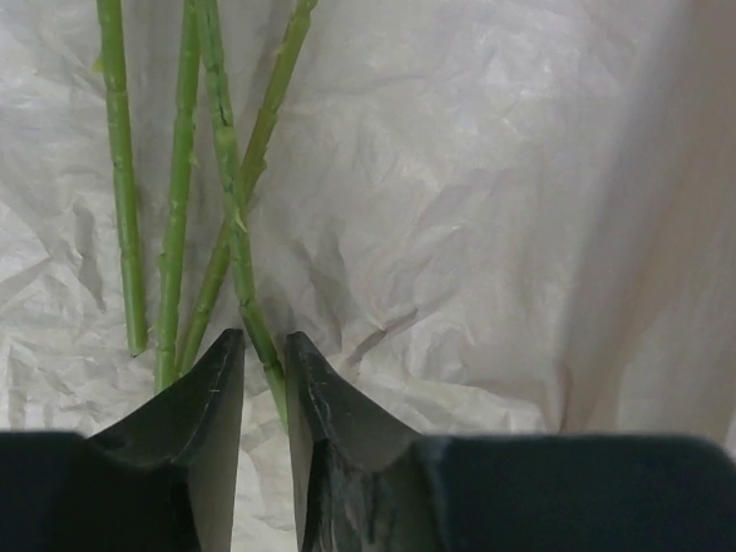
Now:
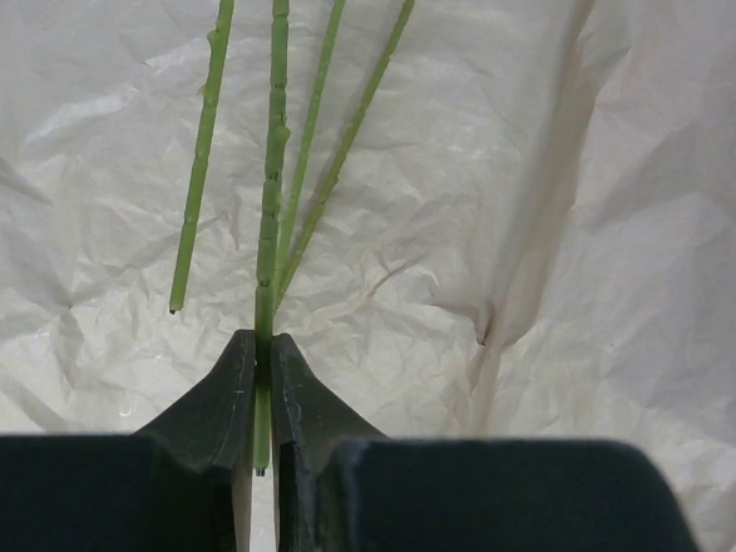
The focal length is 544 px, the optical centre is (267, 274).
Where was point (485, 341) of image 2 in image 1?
hidden
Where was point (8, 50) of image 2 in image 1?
out of view
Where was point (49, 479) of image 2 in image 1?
on the gripper
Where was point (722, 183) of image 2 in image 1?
out of view
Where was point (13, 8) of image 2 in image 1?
out of view
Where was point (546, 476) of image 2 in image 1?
on the gripper
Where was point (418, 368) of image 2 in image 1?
hidden
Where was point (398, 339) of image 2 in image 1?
hidden
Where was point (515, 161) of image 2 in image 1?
[608, 101]
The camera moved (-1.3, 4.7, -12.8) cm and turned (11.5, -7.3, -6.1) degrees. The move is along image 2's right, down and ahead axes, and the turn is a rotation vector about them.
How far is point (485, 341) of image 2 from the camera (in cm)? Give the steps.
Match in image 1: hidden, so can't triangulate
Depth by eye ≈ 24.3 cm
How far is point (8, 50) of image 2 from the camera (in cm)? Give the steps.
Match in image 1: out of view, so can't triangulate
Depth by eye ≈ 26.8 cm
